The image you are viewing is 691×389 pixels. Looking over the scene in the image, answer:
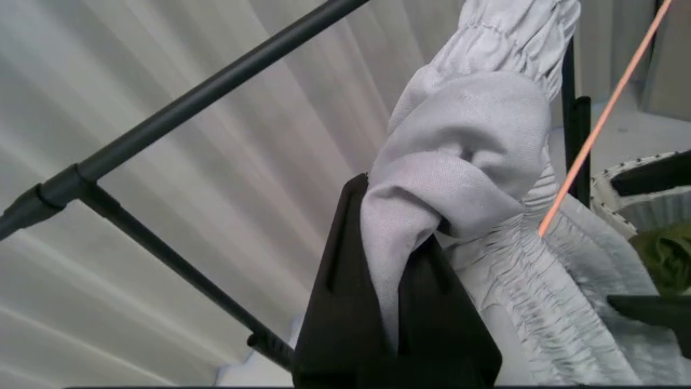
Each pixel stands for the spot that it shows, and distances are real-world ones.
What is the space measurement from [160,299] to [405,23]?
3.965 feet

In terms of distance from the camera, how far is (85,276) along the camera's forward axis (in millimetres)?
1039

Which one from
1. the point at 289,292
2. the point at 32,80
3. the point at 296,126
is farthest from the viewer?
the point at 289,292

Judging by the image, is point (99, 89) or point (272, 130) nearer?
point (99, 89)

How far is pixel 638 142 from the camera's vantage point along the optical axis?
1.380 metres

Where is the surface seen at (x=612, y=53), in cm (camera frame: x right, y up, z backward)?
(117.5, 61.2, -148.3)

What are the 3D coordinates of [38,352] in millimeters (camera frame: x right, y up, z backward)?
(-917, -479, -1046)

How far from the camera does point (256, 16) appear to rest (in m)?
0.906

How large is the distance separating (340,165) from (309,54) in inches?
14.80

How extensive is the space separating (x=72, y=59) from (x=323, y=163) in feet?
2.361

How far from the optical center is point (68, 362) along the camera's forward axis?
43.44 inches

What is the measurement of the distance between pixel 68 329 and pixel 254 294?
57.8cm

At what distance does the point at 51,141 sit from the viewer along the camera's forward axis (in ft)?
2.830

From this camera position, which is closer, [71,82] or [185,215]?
[71,82]

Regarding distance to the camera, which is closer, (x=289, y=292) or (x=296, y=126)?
(x=296, y=126)

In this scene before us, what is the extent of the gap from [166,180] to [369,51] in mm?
723

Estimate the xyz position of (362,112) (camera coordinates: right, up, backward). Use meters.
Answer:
(0.069, 0.270, -1.152)

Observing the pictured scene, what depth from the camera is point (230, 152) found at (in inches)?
41.66

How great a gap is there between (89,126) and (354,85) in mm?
742

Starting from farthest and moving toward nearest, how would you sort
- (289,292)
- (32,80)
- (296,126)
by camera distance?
(289,292)
(296,126)
(32,80)

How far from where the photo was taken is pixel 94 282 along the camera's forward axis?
1062 millimetres

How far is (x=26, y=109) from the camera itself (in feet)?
2.681

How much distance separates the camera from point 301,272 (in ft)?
4.559
